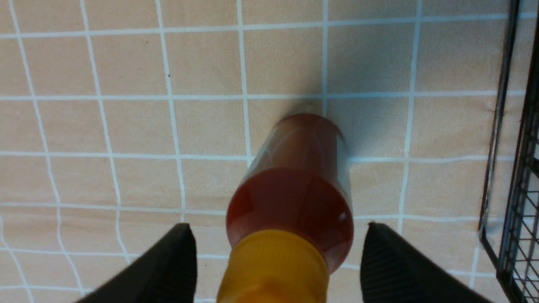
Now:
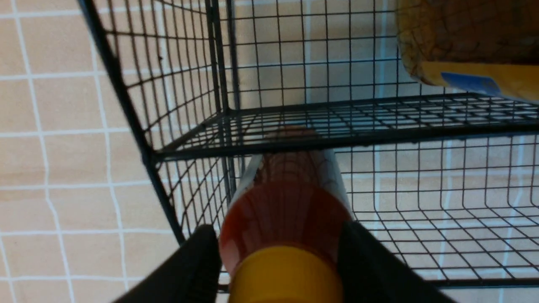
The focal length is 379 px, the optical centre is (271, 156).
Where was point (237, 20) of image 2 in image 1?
[521, 34]
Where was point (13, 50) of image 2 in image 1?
[232, 66]
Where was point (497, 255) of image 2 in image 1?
out of view
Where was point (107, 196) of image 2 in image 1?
hidden
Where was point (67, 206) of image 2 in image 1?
hidden
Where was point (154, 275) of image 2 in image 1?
on the gripper
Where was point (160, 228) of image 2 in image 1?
hidden
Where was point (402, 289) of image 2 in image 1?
on the gripper
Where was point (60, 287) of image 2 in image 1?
out of view
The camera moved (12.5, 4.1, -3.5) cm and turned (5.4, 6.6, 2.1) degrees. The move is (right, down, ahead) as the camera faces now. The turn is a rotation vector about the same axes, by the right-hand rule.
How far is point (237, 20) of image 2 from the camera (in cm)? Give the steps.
Match in image 1: (521, 34)
Lens distortion: small
Corrected for the turn = (521, 34) rotated by (-5.4, -6.6, -2.1) degrees = (454, 71)
Disparity in x = 454 - 237 = 217 px
Pixels from centre = 454 - 271 = 183 px
Depth = (focal length · move right - pixels from centre · move ahead) / disparity = (379 · 12.5 - 183 · (-3.5)) / 217 = (4737.5 - (-640.5)) / 217 = 5378 / 217 = 24.8 cm
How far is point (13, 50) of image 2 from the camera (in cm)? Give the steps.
Match in image 1: (232, 66)
Lens distortion: small
Corrected for the turn = (232, 66) rotated by (-5.4, -6.6, -2.1) degrees = (186, 104)
Disparity in x = 186 - 13 = 173 px
Pixels from centre = 186 - 271 = -85 px
Depth = (focal length · move right - pixels from centre · move ahead) / disparity = (379 · 12.5 - (-85) · (-3.5)) / 173 = (4737.5 - 297.5) / 173 = 4440 / 173 = 25.7 cm
